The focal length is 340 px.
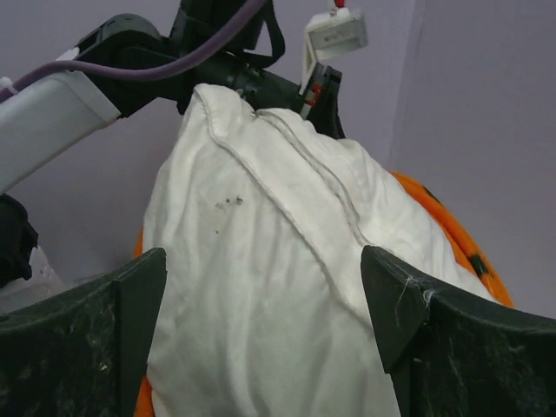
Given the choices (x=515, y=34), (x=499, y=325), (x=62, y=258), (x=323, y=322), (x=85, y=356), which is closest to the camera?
(x=499, y=325)

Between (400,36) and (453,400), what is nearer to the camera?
(453,400)

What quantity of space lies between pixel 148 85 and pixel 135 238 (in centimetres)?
56.4

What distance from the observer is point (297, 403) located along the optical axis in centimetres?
15.1

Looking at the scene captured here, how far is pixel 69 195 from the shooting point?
65.4 centimetres

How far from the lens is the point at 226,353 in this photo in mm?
162

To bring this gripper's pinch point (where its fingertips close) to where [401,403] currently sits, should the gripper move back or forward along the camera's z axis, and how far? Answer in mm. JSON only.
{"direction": "back", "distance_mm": 44}

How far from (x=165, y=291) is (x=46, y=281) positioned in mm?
306

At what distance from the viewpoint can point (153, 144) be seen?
67.0 centimetres

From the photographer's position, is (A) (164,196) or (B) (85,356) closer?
(B) (85,356)

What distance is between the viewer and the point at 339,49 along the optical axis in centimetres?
26.5

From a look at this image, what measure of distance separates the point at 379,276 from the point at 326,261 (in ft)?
0.138

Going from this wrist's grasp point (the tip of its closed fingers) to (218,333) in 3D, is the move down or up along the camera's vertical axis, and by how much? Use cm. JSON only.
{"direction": "down", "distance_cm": 4.2}

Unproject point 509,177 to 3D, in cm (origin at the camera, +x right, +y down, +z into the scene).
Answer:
(44.9, -6.3, 66.1)

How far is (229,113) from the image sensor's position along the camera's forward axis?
24.5 centimetres

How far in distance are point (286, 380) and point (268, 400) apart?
0.012 metres

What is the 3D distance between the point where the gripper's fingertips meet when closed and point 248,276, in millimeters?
30

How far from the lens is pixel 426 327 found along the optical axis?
3.42 inches

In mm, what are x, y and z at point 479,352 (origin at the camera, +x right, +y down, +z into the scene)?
(38, 27, 65)

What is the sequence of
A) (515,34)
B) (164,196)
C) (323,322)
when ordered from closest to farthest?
(323,322) → (164,196) → (515,34)

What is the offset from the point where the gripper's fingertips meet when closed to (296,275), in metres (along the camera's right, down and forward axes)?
(0.015, 0.014, 0.016)

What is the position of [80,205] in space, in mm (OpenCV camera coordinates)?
(-398, -9, 677)

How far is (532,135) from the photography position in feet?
1.988

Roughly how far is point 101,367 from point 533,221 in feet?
2.493

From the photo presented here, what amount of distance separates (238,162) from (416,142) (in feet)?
2.516

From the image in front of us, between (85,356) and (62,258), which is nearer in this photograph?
(85,356)

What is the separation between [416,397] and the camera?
9.3cm
